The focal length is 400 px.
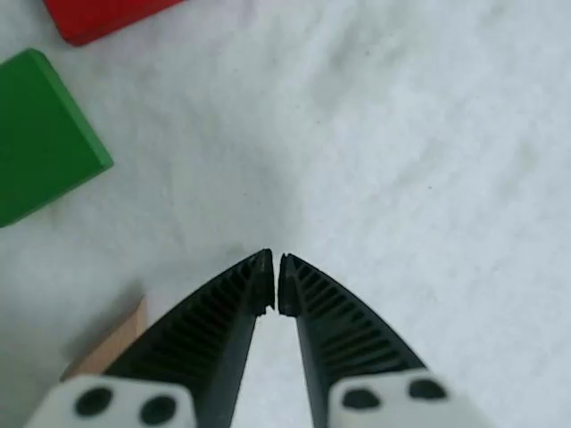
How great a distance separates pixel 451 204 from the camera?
132 mm

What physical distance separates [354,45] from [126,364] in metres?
0.105

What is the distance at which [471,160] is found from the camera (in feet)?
0.432

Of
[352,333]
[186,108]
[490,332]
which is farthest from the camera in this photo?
[490,332]

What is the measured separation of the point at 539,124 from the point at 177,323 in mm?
128

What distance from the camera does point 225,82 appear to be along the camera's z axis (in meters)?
0.118

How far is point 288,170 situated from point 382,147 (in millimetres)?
31

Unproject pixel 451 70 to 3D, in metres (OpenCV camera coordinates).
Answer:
(0.049, -0.045, 0.128)

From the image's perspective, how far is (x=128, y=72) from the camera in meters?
0.114

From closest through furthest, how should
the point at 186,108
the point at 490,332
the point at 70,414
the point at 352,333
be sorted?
the point at 70,414
the point at 352,333
the point at 186,108
the point at 490,332

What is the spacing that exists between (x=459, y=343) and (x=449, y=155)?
0.064 m

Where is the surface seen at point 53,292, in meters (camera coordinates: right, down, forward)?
(-0.071, 0.023, 0.118)

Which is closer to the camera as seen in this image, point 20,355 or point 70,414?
point 70,414

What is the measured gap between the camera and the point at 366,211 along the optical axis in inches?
5.06

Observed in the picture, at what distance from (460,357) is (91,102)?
0.142 meters

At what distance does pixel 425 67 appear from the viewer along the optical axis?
0.414 feet

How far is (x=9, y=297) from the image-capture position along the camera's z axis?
0.117 meters

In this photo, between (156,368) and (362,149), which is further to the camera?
(362,149)

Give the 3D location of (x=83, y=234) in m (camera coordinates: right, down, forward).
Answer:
(-0.062, 0.006, 0.118)

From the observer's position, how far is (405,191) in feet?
0.425

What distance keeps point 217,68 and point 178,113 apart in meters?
0.017

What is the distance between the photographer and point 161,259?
12.1 centimetres

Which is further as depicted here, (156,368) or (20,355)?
(20,355)
